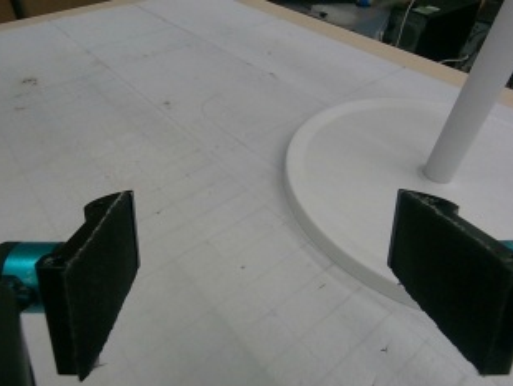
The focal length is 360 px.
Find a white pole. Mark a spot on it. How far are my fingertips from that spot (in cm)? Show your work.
Where the fingertips would meet: at (254, 226), depth ≈ 11.2 cm
White pole: at (493, 67), depth ≈ 18.6 cm
Ahead = object depth − fingertip depth = 18.6 − 11.2 = 7.4 cm
Right of the fingertips ≈ 13.1 cm
Down from the fingertips ≈ -7.7 cm
Distance = √(ahead² + right² + down²) = √(7.4² + 13.1² + (-7.7)²) = 16.9 cm
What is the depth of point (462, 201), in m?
0.219
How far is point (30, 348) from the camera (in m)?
0.172
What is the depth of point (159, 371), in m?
0.163
